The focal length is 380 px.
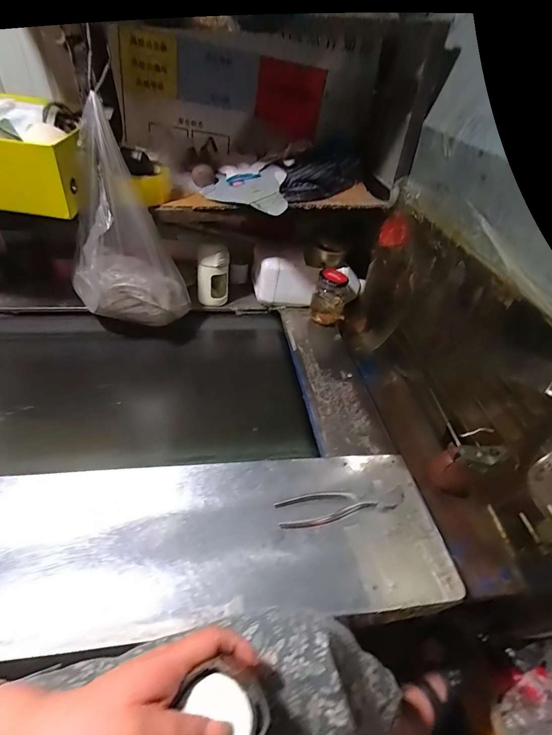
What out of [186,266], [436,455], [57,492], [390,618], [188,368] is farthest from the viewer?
[186,266]

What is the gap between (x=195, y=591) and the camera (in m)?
0.464

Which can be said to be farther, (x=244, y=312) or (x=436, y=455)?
(x=244, y=312)

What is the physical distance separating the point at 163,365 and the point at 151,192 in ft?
1.154

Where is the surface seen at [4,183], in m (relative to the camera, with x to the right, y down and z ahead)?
(-0.508, -0.344, 0.710)

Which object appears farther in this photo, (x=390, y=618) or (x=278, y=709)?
(x=390, y=618)

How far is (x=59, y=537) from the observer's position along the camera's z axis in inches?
19.37

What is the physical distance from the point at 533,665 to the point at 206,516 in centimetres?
74.1

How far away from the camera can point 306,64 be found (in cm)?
89.6

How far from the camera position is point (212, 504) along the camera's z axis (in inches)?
21.61

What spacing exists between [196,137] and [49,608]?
984 millimetres

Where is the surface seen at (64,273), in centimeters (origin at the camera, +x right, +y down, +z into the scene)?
(-55.0, -24.5, 99.0)

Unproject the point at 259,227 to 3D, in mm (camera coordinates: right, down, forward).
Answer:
(-43, -364, 985)

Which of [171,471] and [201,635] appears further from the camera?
[171,471]

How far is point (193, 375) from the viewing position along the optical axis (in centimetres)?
82.5

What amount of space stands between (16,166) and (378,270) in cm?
76.4

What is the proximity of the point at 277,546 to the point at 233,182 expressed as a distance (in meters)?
0.736

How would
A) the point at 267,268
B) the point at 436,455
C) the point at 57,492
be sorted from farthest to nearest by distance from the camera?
the point at 267,268 > the point at 436,455 > the point at 57,492

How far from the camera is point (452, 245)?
676 mm

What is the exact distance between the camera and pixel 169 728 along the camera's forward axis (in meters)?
0.233

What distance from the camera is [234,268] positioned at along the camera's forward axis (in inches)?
41.64

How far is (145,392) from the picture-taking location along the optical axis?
80.2 cm

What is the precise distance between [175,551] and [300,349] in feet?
1.669
